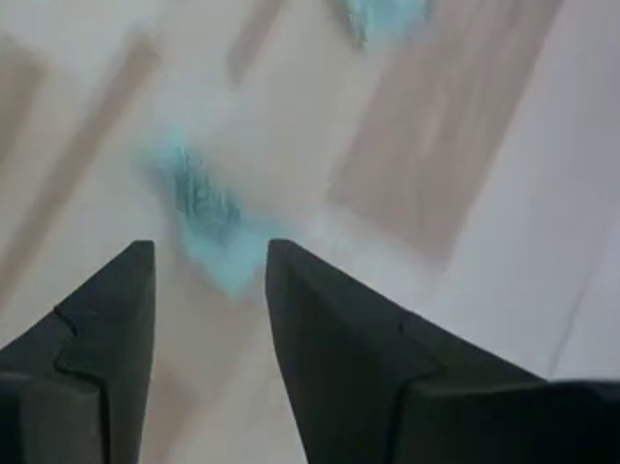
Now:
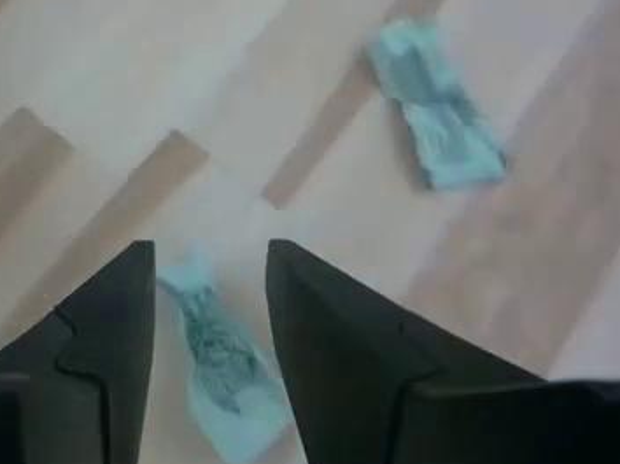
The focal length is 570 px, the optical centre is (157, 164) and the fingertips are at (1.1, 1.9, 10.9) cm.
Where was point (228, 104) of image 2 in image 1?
out of view
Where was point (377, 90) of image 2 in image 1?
out of view
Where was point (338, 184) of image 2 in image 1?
[284, 55]
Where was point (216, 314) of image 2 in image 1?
[196, 175]
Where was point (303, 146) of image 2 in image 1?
[250, 26]
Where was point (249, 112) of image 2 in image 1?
[199, 4]
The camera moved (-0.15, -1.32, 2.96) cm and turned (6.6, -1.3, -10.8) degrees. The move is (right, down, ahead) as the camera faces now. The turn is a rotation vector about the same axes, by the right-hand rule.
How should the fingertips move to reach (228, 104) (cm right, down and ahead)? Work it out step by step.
Match in image 1: out of view, so can't triangulate
Estimated depth ≈ 19.1 cm
Right of the camera = (x - centre x) × depth / focal length = (228 - 157) × 19.1 / 570 = 2.4 cm
Down from the camera = (y - centre y) × depth / focal length = (104 - 164) × 19.1 / 570 = -2.0 cm
Offset = (right, down, depth) - fingertips = (2.4, -2.0, 19.1) - (1.1, 1.9, 10.9) = (1.3, -3.9, 8.2) cm
If I closed now, would that point be between the fingertips? no
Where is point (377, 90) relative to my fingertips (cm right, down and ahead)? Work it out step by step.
Match in image 1: out of view, so can't triangulate
Estimated depth ≈ 19.4 cm
Right of the camera = (x - centre x) × depth / focal length = (377 - 157) × 19.4 / 570 = 7.5 cm
Down from the camera = (y - centre y) × depth / focal length = (90 - 164) × 19.4 / 570 = -2.5 cm
Offset = (right, down, depth) - fingertips = (7.5, -2.5, 19.4) - (1.1, 1.9, 10.9) = (6.4, -4.4, 8.5) cm
If I closed now, would that point be between the fingertips? no
